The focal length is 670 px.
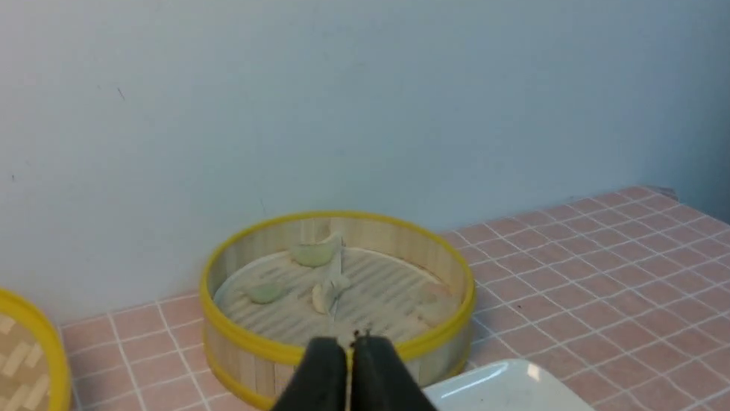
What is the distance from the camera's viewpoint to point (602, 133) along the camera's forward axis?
3.060ft

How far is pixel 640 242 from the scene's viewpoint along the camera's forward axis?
0.857 meters

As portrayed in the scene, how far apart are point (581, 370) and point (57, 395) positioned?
45.0cm

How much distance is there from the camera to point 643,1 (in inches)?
33.85

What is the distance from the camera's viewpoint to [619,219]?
916 mm

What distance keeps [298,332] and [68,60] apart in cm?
30.9

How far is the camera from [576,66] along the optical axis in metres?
0.853

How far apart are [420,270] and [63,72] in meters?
0.395

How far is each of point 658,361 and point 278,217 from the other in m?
0.400

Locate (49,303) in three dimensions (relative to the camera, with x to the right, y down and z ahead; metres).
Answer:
(-0.308, 0.096, 0.646)

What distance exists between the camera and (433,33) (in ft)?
2.386

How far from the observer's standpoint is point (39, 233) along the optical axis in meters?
0.612

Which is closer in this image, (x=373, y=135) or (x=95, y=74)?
(x=95, y=74)

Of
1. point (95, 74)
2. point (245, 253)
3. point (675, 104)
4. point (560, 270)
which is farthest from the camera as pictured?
point (675, 104)

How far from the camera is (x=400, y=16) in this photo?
69.8cm

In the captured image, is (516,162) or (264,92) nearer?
(264,92)

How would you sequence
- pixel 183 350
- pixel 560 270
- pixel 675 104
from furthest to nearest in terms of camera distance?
pixel 675 104 > pixel 560 270 > pixel 183 350

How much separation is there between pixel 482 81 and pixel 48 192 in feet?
1.578

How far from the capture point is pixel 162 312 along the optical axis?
0.684 metres

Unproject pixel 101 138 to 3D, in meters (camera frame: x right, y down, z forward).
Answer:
(-0.238, -0.061, 0.601)

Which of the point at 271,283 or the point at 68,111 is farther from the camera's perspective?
the point at 271,283

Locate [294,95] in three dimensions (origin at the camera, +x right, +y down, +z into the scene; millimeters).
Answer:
(-71, -111, 678)
